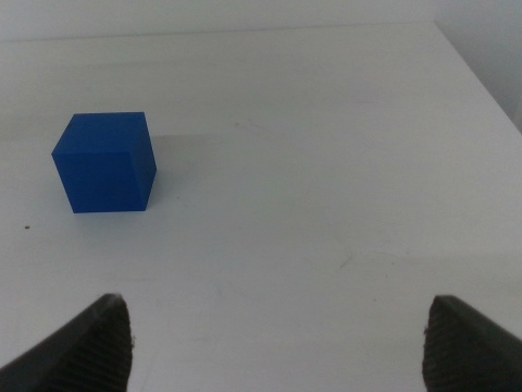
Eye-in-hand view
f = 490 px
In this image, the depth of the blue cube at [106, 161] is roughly 31.8 cm.
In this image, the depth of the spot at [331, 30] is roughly 58.7 cm.
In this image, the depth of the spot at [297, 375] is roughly 24.8 cm.
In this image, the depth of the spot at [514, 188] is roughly 35.4 cm.
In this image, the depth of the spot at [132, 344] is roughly 26.5 cm.
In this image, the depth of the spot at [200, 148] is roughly 40.7 cm.
